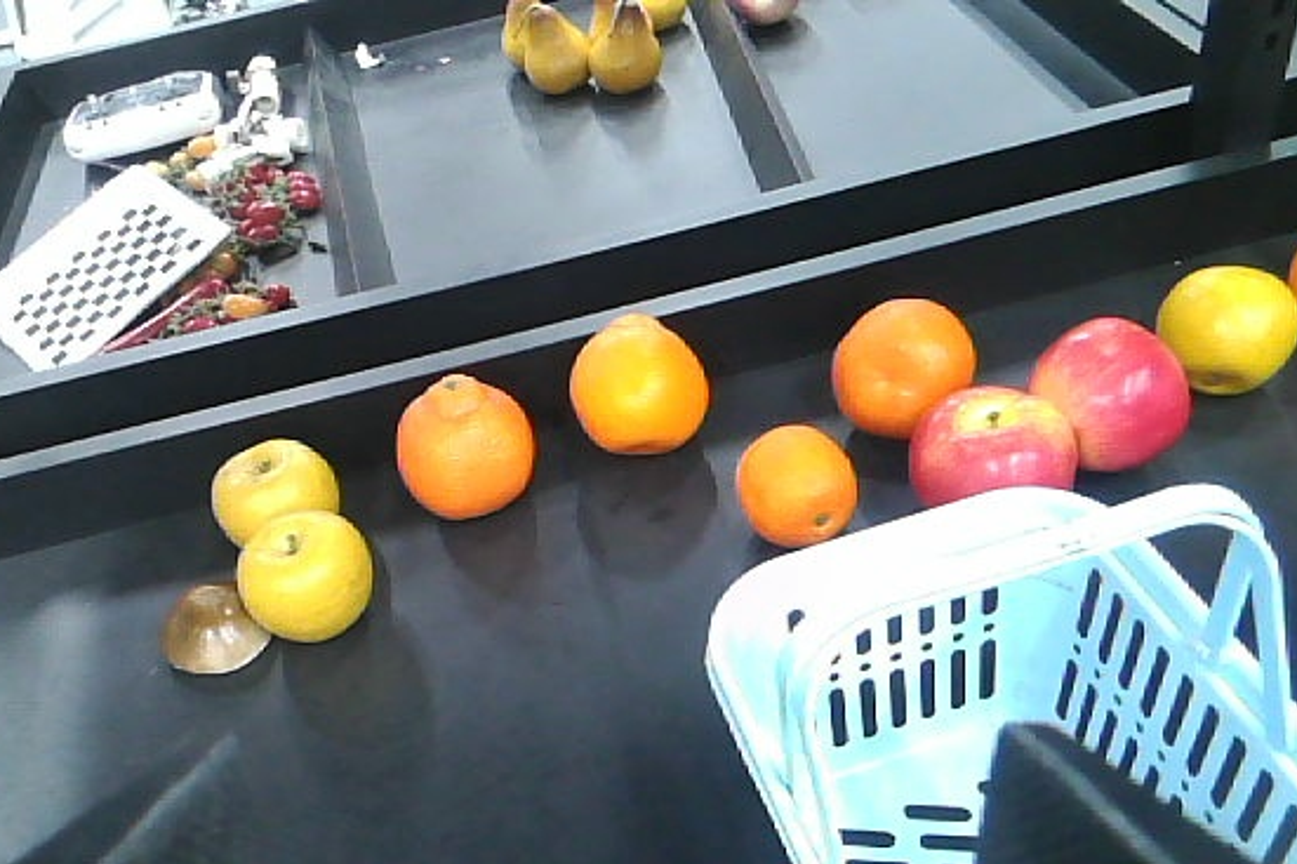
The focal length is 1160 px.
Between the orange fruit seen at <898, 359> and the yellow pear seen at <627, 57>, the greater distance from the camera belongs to the yellow pear.
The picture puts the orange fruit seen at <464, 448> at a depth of 74.8 cm.
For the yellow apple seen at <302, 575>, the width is 8.0 cm.
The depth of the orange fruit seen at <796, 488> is 69.1 cm.
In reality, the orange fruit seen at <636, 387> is 9.3 cm wide.
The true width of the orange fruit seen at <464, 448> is 8.9 cm.
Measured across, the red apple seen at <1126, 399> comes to 6.9 cm.
